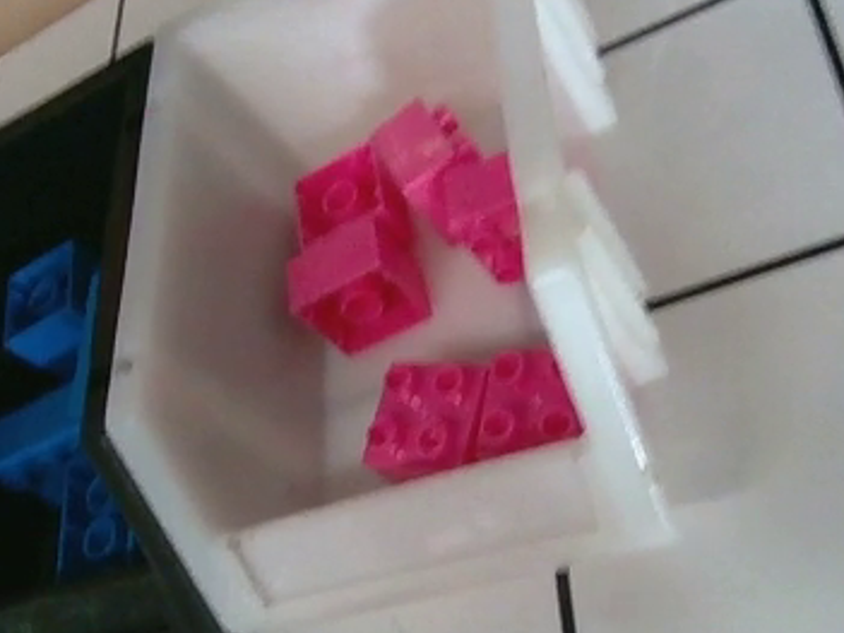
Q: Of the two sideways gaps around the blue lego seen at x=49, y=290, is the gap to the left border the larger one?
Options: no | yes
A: no
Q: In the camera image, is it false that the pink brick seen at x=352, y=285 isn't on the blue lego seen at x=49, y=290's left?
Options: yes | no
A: no
